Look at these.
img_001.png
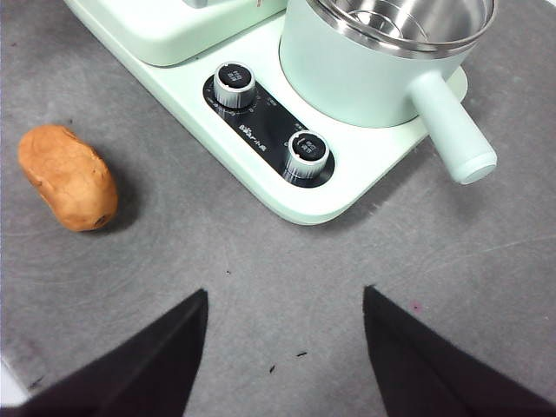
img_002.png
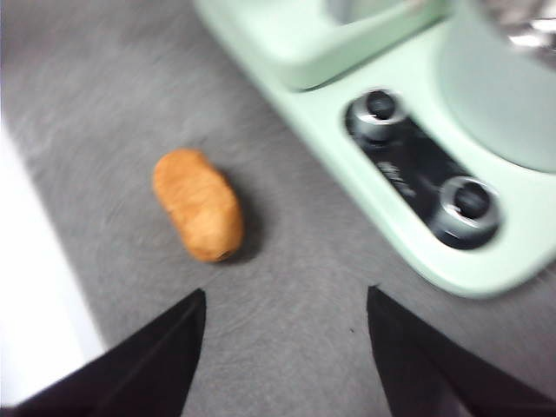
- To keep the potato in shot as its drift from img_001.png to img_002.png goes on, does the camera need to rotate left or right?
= right
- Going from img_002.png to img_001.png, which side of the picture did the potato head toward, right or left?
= left
